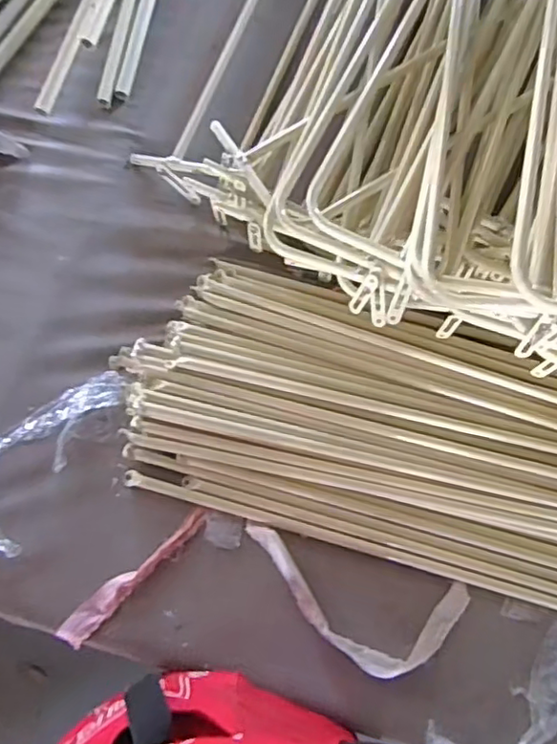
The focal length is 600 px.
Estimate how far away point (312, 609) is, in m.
0.684
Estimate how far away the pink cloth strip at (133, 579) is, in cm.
69.1
